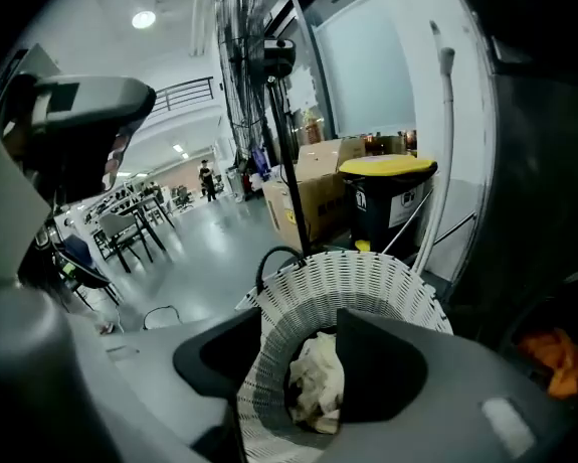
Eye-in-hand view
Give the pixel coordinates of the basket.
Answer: [325, 290]
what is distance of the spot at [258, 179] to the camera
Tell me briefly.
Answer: Somewhere near 2.64 metres.
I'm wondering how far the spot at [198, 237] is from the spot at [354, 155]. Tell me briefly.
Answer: Around 2.03 metres.
